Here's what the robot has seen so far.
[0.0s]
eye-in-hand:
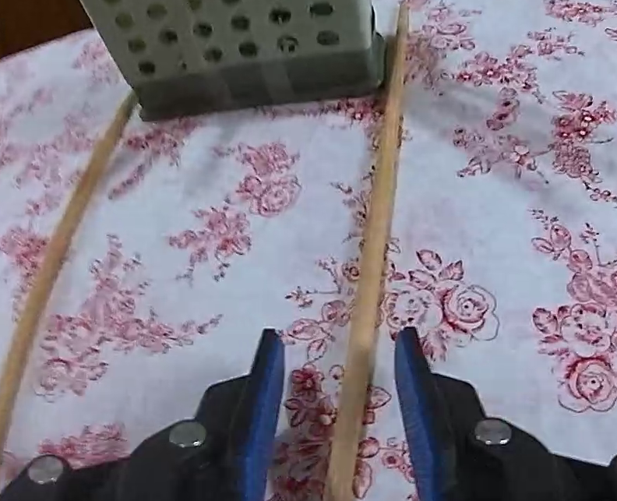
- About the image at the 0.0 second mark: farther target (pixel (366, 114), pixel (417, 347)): pixel (366, 114)
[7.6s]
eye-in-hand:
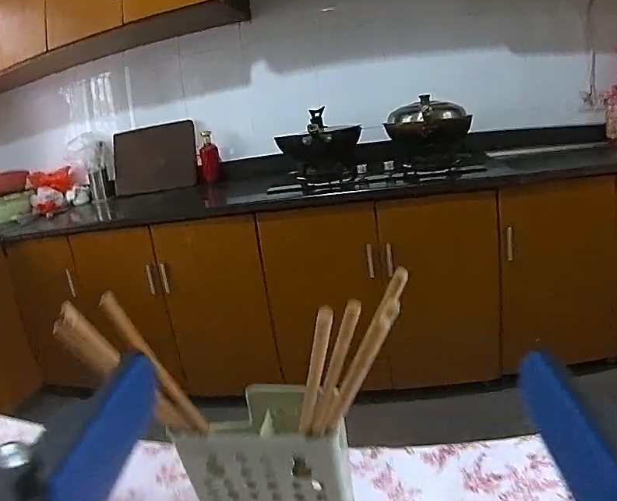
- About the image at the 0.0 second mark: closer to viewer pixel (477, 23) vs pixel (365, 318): pixel (365, 318)
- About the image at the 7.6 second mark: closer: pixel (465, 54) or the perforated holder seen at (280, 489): the perforated holder seen at (280, 489)
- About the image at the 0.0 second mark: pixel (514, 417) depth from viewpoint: 11.7 cm
